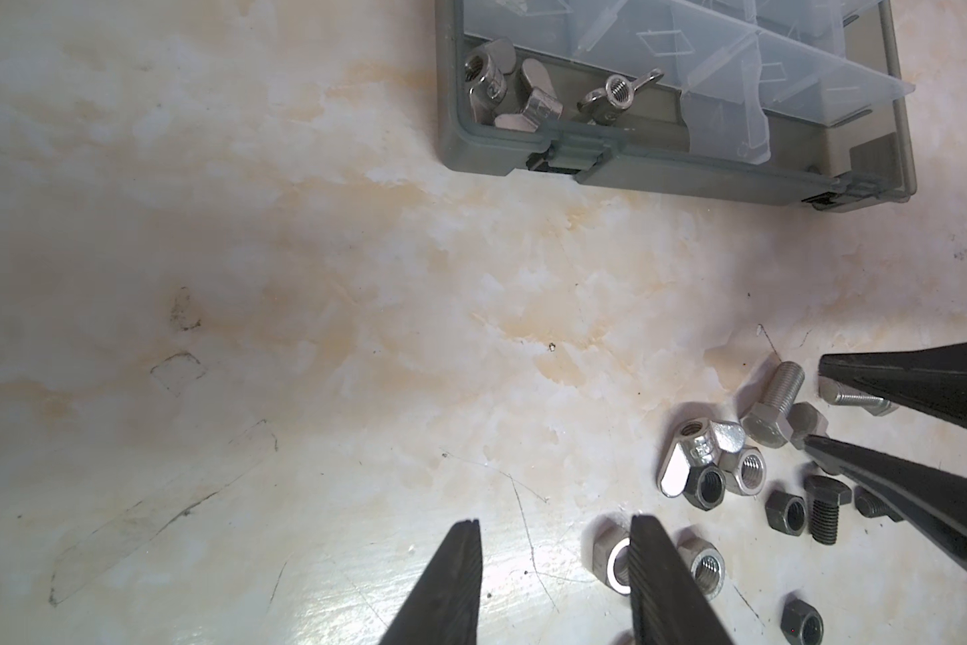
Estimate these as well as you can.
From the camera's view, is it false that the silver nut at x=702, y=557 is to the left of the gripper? yes
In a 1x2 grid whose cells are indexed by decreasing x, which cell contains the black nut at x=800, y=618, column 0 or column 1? column 0
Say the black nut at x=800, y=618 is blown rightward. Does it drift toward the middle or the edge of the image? the edge
